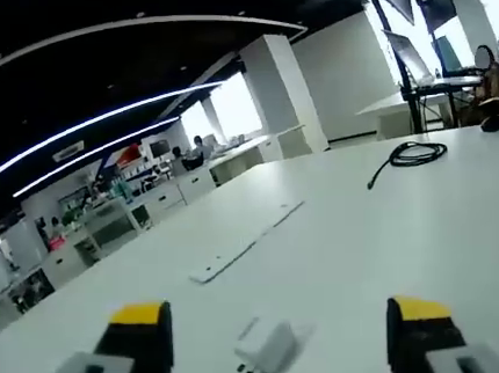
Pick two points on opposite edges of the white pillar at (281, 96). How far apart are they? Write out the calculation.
Actual size: about 107.5 cm
Endpoints: (256, 106), (307, 88)
Size in the image = sqrt((307 - 256)^2 + (106 - 88)^2) = 54 px
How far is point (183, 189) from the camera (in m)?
2.32
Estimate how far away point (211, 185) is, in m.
2.54
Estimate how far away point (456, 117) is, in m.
1.30
